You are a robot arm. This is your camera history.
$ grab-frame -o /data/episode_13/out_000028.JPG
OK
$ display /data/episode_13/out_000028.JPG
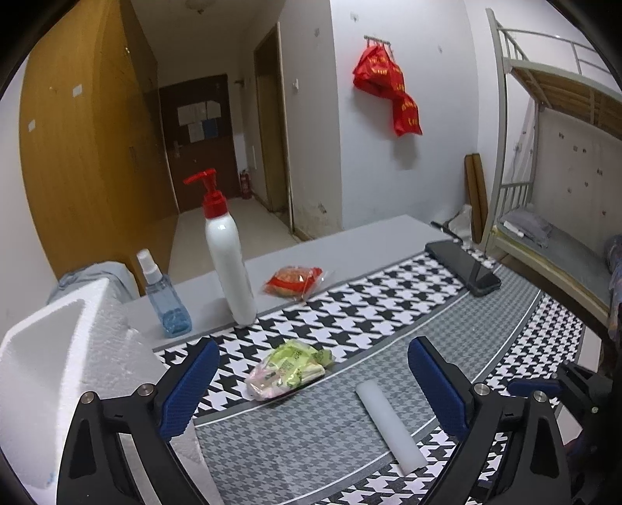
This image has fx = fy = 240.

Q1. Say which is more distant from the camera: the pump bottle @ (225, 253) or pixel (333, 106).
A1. It would be pixel (333, 106).

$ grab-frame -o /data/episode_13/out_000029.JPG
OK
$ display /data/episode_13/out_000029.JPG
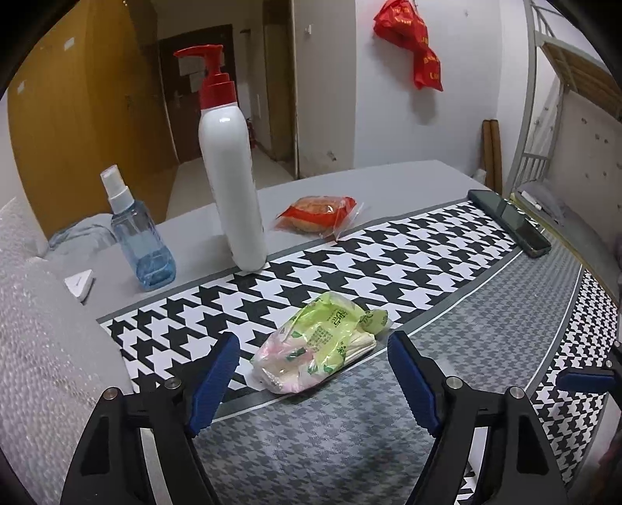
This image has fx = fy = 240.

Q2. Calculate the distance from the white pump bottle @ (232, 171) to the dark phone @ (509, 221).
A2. Around 0.37 metres, point to point.

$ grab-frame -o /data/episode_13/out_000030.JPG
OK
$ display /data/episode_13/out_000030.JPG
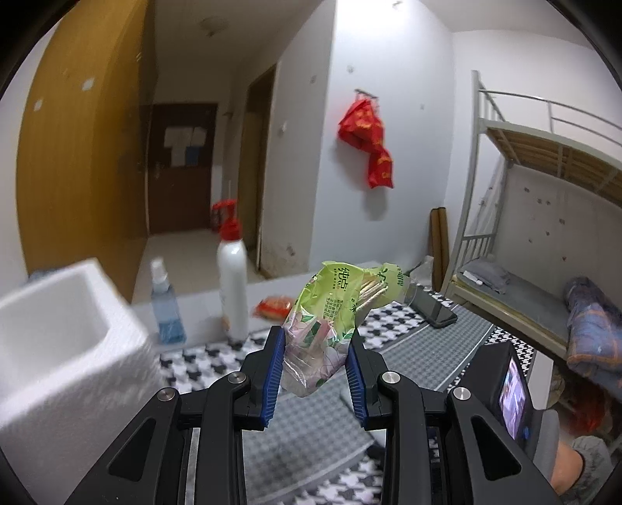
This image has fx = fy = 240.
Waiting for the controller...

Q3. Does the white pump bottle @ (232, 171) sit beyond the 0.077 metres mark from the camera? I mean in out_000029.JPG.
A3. Yes

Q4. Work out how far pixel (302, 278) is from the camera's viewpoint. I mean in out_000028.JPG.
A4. 0.35 metres from the camera.

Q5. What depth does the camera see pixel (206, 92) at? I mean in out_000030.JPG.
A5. Depth: 2.64 metres.

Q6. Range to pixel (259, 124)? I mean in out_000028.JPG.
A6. It's roughly 2.30 metres from the lens.

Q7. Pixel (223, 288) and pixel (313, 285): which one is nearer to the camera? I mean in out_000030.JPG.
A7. Pixel (313, 285) is nearer.

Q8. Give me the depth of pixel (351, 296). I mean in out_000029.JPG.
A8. I'd estimate 0.20 metres.

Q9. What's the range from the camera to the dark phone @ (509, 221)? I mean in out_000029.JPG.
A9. The dark phone @ (509, 221) sits about 0.26 metres away.

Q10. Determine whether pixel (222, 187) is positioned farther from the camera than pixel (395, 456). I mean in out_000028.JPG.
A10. Yes

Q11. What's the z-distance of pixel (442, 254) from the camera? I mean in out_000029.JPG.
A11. 0.23 metres.

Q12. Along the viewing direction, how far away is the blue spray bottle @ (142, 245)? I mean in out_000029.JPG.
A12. Somewhere near 0.18 metres.

